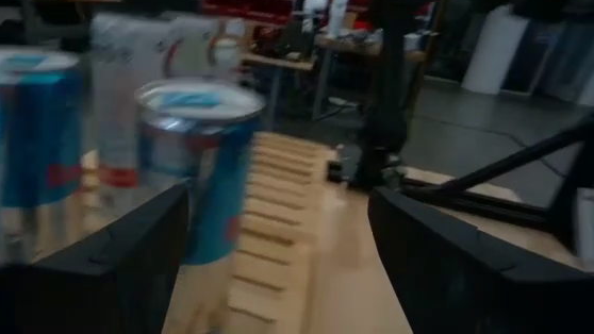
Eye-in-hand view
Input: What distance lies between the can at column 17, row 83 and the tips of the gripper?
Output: about 5.1 in
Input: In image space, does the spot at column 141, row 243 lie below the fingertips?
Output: yes
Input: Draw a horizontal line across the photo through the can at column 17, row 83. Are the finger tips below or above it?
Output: below
